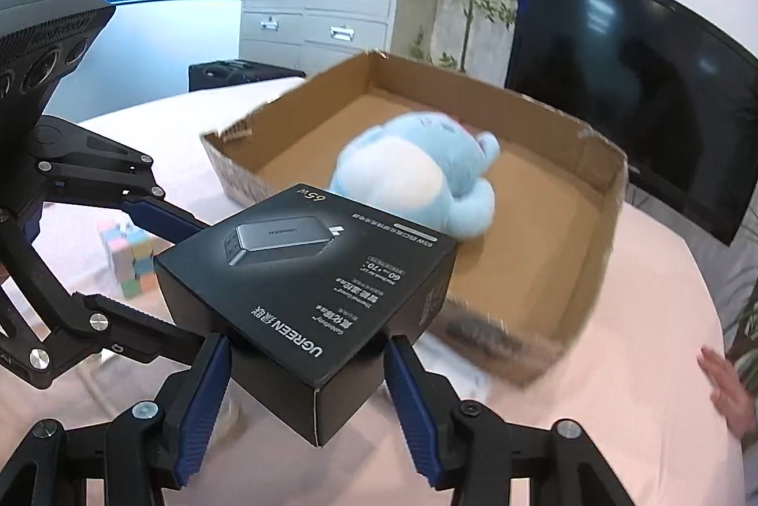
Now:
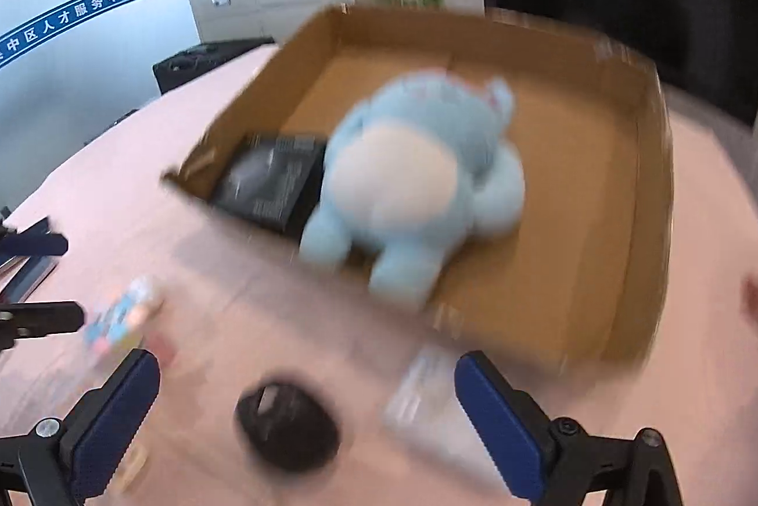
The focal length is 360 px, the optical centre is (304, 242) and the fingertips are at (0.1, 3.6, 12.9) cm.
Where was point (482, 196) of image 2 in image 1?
[458, 206]
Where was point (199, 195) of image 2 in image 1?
[229, 161]
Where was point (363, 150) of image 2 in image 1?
[372, 153]
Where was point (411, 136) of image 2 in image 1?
[411, 148]
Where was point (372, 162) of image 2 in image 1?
[380, 159]
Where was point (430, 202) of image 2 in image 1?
[417, 193]
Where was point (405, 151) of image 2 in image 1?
[405, 157]
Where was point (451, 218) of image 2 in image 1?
[431, 210]
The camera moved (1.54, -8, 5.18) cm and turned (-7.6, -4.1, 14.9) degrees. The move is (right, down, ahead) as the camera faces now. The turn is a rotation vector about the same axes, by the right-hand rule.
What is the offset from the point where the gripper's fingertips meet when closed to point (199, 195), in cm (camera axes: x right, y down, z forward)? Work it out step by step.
In image 1: (229, 161)
Lens distortion: small
Without the rotation = (229, 161) rotated by (7.6, 4.1, -14.9) degrees = (228, 131)
Shift in y = 131 - 195 = -64 px
Pixels from centre = 131 - 242 = -111 px
Depth = (focal length * move down - pixels from centre * move ahead) / shift = (360 * (-8) - (-111) * 5.18) / (-64) = (-2880 - (-574.98)) / (-64) = -2305.02 / (-64) = 36.0 cm
Right of the camera: about -10.9 cm
Down from the camera: about -4.9 cm
Offset = (right, down, depth) - fingertips = (-10.9, -4.9, 36.0) - (0.1, 3.6, 12.9) = (-11.0, -8.5, 23.1) cm
Between the fingers? no
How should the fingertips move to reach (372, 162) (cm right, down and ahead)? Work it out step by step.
In image 1: (380, 159)
Lens distortion: small
Without the rotation = (380, 159) rotated by (7.6, 4.1, -14.9) degrees = (379, 84)
Shift in y = 84 - 162 = -78 px
Pixels from centre = 84 - 242 = -158 px
Depth = (focal length * move down - pixels from centre * move ahead) / shift = (360 * (-8) - (-158) * 5.18) / (-78) = (-2880 - (-818.44)) / (-78) = -2061.56 / (-78) = 26.4 cm
Right of the camera: about 5.1 cm
Down from the camera: about -6.1 cm
Offset = (right, down, depth) - fingertips = (5.1, -6.1, 26.4) - (0.1, 3.6, 12.9) = (5.0, -9.7, 13.5) cm
Between the fingers? no
